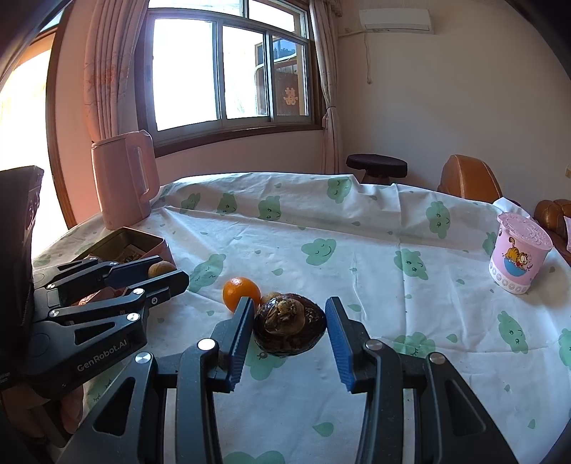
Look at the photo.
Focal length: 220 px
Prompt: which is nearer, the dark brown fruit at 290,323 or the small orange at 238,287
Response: The dark brown fruit, it seems.

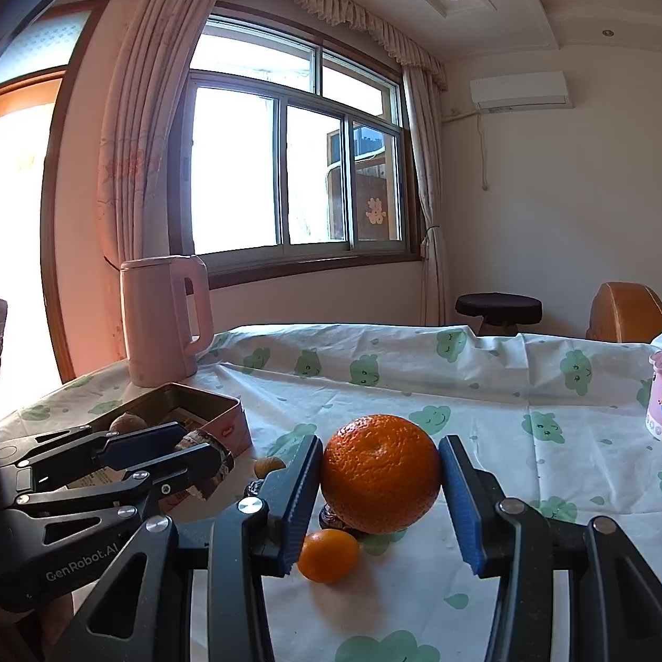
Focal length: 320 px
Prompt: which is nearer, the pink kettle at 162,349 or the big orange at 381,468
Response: The big orange, it seems.

